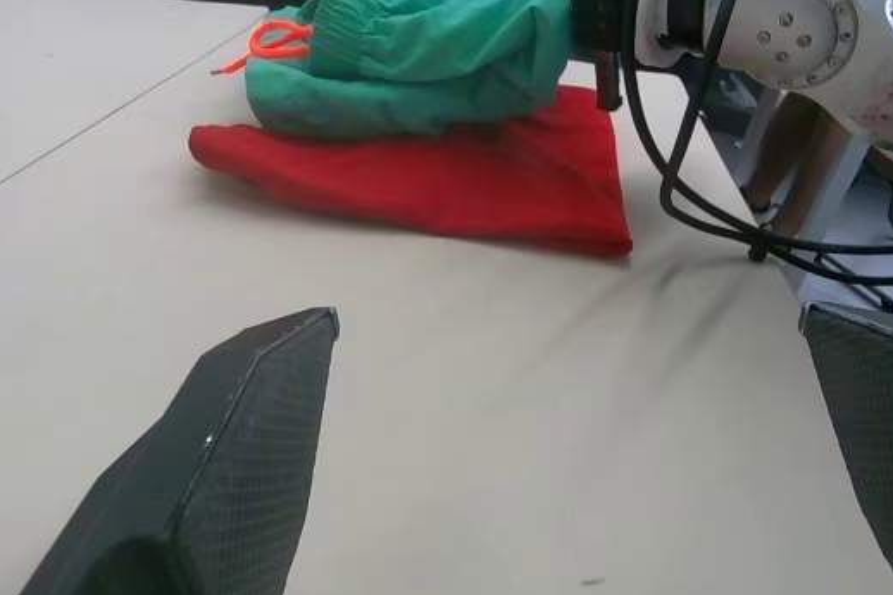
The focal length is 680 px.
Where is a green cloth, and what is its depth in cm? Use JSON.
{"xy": [423, 47], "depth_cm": 35.6}
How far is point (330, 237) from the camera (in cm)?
31.5
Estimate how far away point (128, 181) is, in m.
0.329
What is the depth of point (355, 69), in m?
0.373
